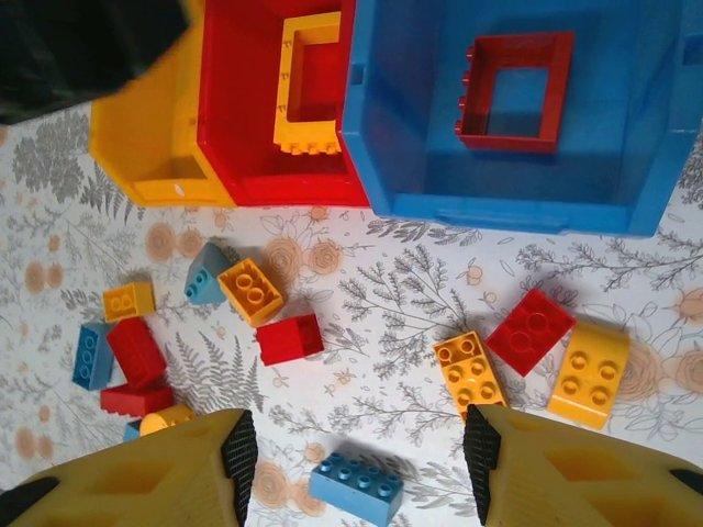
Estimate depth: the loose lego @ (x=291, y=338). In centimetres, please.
32.6
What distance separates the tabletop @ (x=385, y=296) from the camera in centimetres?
32.9
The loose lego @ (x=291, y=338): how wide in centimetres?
3.2
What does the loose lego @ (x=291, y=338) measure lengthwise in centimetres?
4.9
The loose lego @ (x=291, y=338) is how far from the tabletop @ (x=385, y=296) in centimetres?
7.8
